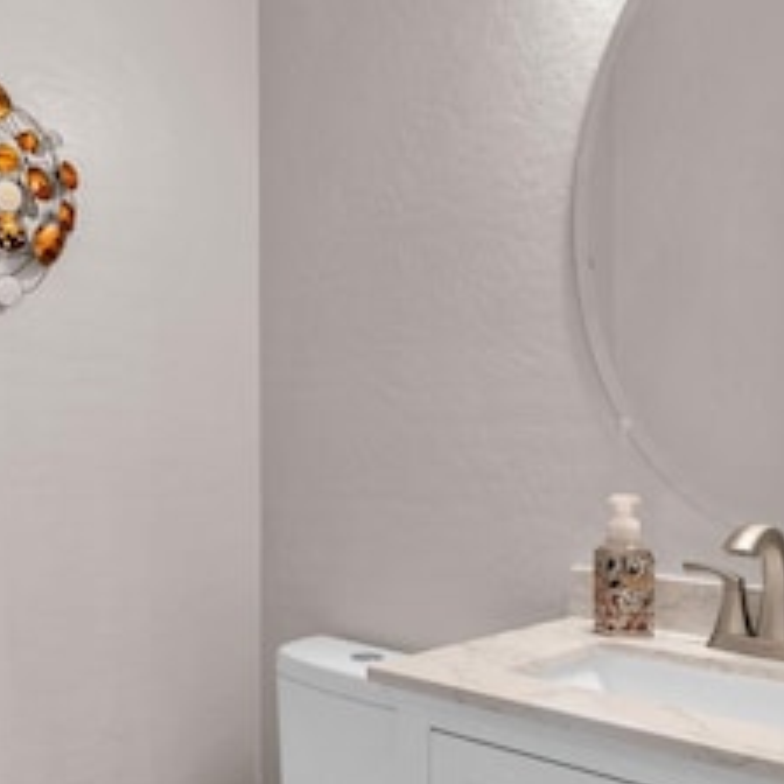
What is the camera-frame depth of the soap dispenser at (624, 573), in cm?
134.4
